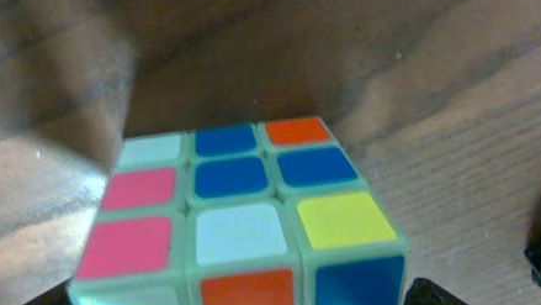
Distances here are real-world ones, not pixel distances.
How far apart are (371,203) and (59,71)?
0.081 meters

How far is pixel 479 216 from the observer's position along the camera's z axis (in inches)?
5.58

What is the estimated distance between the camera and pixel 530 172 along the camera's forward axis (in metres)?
0.137

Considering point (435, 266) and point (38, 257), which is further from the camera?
point (435, 266)

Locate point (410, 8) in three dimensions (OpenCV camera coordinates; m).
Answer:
(0.036, -0.037, 0.106)

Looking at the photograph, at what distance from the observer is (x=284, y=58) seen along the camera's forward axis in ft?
0.349

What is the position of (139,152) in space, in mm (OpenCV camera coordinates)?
(-33, 0, 99)

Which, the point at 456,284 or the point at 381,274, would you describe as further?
the point at 456,284

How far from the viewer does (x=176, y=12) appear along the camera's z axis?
97mm

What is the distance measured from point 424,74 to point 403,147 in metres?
0.023

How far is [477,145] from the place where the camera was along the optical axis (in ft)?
0.421

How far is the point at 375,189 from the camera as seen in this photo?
0.425 ft

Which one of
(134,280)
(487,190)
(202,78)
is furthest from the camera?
(487,190)

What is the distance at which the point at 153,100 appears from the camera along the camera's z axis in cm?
10.5

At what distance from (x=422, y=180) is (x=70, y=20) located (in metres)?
0.111

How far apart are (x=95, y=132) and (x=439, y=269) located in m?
0.129

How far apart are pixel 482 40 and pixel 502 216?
6.6 cm

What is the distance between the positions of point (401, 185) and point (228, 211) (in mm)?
75

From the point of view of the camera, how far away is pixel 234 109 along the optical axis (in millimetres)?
110

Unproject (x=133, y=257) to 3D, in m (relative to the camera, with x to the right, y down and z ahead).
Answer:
(-0.023, 0.017, 0.065)

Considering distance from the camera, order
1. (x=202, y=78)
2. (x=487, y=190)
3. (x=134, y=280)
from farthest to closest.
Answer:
1. (x=487, y=190)
2. (x=202, y=78)
3. (x=134, y=280)

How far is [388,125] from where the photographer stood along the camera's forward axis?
0.120 meters
